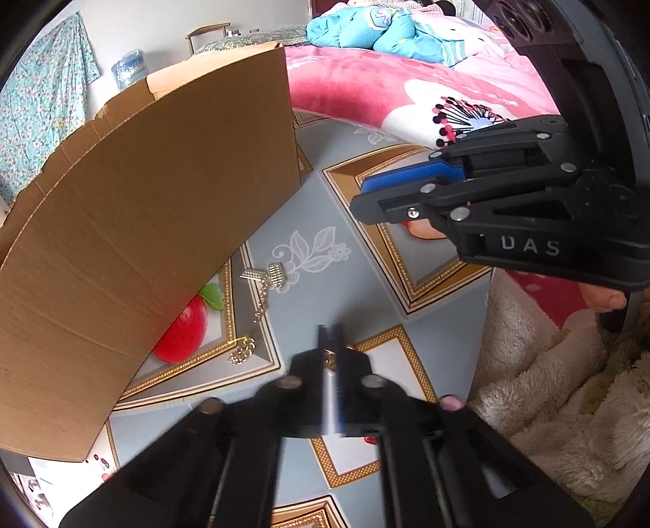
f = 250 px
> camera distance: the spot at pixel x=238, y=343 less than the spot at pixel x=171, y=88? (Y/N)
Y
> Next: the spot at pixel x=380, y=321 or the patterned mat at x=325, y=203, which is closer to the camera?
the spot at pixel x=380, y=321
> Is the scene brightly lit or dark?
Brightly lit
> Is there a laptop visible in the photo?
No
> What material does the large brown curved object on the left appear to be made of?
Cardboard
